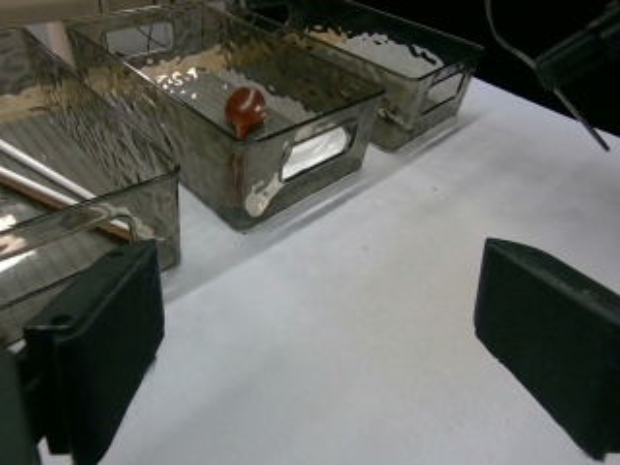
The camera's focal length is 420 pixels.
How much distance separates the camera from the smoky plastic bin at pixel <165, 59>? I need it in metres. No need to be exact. Roughly 0.47 metres from the viewpoint.
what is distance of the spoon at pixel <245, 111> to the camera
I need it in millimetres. 398 millimetres, roughly.
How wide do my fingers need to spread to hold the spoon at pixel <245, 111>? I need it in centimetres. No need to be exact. Somewhere near 4 centimetres.
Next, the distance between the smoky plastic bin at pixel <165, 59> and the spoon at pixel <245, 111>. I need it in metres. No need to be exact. roughly 0.14 metres
